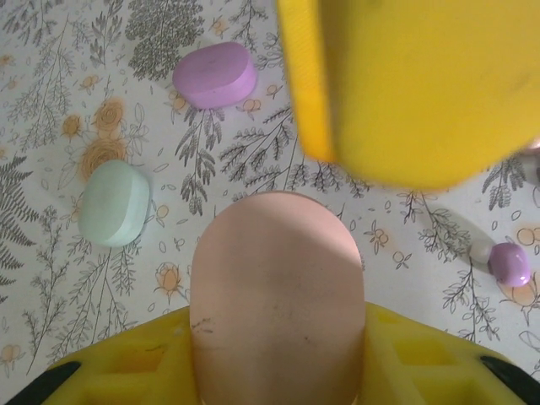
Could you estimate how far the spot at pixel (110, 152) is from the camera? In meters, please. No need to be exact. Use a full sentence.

The distance between the lens and the spot at pixel (110, 152) is 0.26 m.

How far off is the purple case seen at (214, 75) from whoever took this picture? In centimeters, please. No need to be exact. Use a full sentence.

Looking through the camera, the purple case seen at (214, 75) is about 22 cm away.

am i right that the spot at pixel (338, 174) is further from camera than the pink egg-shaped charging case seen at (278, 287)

Yes.

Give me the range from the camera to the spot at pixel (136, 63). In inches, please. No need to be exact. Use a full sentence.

From where the picture was taken, the spot at pixel (136, 63) is about 11 in away.

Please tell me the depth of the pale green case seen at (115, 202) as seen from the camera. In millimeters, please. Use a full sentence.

The z-distance from the camera to the pale green case seen at (115, 202) is 216 mm.

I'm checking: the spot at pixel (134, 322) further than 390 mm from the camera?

No.

